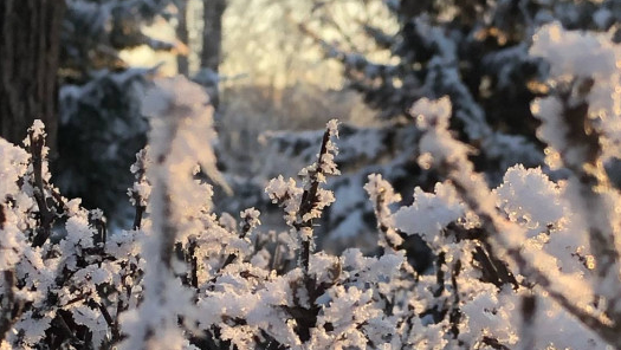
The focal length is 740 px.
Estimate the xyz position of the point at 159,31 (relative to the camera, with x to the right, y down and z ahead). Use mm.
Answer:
(-2401, -2279, 11826)

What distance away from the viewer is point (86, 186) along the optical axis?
7.83m

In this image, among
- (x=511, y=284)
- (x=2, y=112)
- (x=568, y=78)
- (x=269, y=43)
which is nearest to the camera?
(x=568, y=78)

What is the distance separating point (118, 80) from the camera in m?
7.79

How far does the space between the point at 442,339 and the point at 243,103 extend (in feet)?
130

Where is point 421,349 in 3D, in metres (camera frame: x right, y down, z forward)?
(0.21, 0.32, 1.38)

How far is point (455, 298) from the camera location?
1427 millimetres

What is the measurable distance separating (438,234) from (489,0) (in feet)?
26.3

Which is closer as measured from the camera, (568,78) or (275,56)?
(568,78)

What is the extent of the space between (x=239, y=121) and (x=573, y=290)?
118 feet

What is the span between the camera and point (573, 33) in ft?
2.23

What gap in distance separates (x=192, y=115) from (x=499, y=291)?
684mm

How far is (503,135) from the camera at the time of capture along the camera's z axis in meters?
8.15

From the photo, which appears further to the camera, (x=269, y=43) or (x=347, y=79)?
(x=269, y=43)

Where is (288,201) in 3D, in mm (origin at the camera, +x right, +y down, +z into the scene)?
(-35, 42, 1166)

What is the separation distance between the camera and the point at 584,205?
666 mm

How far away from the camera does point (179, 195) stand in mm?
680

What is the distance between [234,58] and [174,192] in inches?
1104

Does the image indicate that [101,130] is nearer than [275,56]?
Yes

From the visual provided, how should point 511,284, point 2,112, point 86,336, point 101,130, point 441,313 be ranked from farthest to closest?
point 101,130 > point 2,112 > point 441,313 > point 86,336 > point 511,284

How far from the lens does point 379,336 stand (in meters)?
1.38

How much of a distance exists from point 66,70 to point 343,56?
10.2 feet

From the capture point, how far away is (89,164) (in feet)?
25.6
